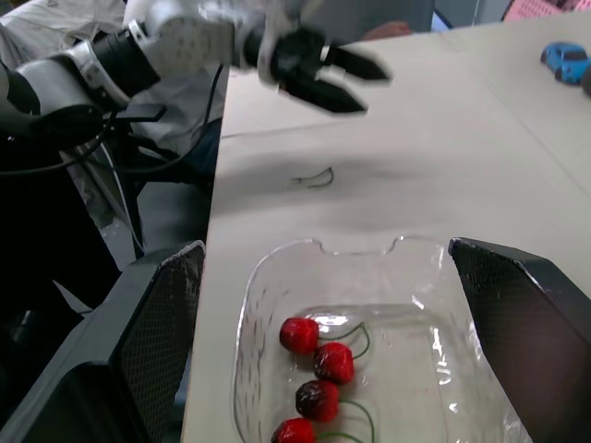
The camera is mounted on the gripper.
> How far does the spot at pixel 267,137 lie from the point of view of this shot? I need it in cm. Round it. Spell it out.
forty-nine centimetres
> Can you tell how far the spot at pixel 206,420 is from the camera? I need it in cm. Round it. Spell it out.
twenty-six centimetres
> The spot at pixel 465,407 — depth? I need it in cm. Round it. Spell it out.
twenty-four centimetres
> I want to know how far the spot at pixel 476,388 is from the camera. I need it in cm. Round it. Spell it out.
twenty-five centimetres
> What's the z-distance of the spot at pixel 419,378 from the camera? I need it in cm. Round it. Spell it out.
twenty-seven centimetres
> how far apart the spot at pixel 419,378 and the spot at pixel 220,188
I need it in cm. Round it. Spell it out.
twenty-nine centimetres
